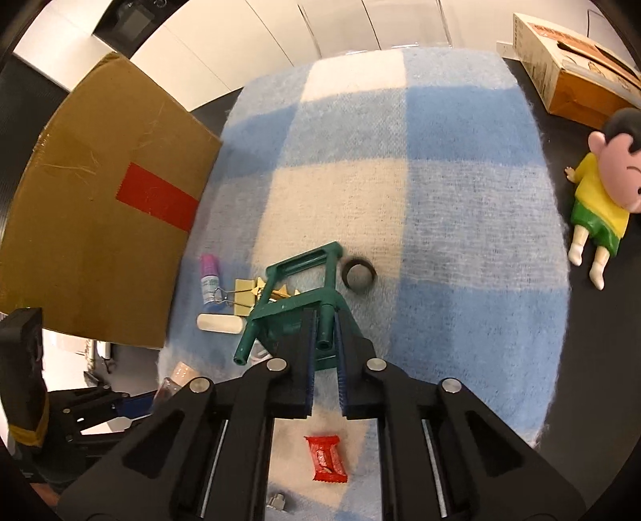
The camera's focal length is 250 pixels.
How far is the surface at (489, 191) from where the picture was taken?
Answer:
15.2 centimeters
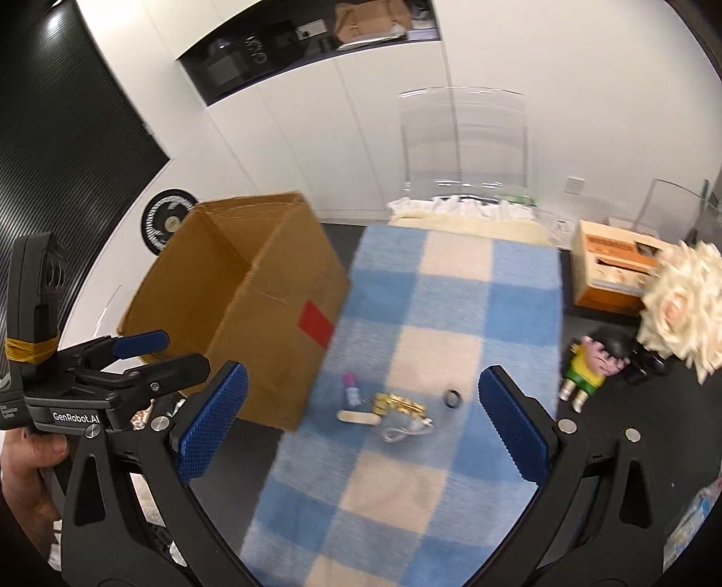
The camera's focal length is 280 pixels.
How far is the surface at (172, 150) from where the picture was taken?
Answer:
107.5 centimeters
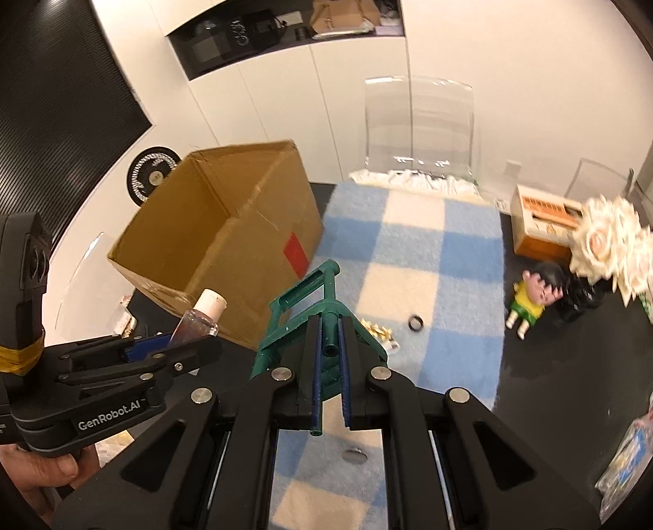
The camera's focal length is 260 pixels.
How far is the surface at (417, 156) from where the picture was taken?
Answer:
97.4 centimeters
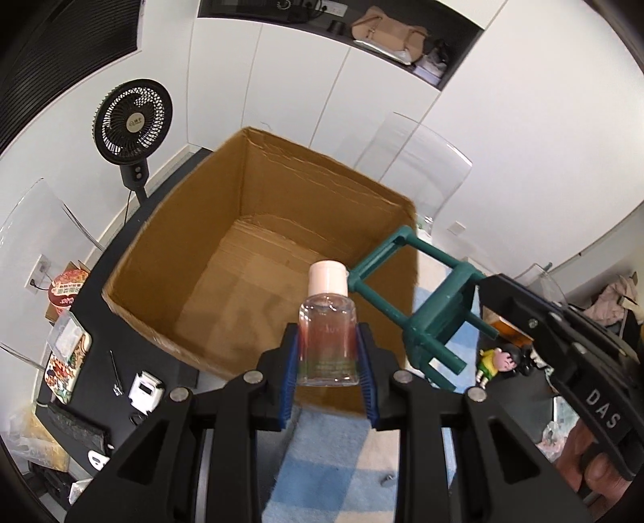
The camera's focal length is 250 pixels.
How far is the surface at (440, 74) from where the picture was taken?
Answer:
76.5 centimeters
